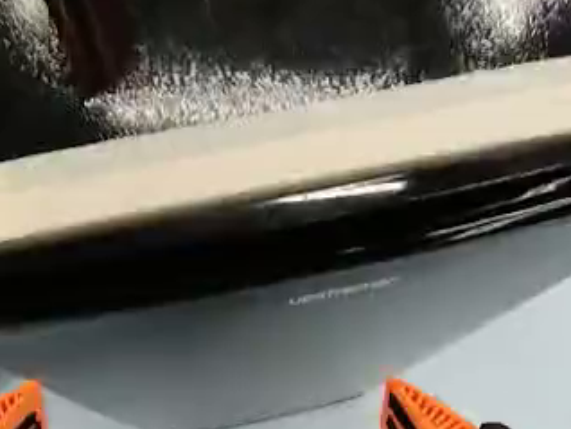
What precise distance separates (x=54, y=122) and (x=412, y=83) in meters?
0.210

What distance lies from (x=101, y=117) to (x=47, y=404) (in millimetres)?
857

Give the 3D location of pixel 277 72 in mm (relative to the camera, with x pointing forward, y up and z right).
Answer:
(282, 83, -7)

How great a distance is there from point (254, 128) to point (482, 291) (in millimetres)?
234

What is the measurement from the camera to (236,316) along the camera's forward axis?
0.266m

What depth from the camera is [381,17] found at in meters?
0.314

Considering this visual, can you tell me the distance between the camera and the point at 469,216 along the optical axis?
0.255m

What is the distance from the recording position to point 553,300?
1.127 meters

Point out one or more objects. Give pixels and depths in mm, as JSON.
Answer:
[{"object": "pale strip", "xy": [282, 151], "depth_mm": 247}]

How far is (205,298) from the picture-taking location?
22.8 centimetres

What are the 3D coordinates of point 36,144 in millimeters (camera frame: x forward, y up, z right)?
(238, 41, -143)

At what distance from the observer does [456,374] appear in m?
0.999

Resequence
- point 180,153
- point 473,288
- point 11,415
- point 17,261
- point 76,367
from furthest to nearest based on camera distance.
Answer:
point 473,288
point 76,367
point 180,153
point 17,261
point 11,415

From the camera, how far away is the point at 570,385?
1017 mm

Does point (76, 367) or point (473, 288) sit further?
point (473, 288)

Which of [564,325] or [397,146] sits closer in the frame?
[397,146]

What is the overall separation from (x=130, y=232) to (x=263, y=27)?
166mm

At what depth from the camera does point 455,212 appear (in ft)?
0.829
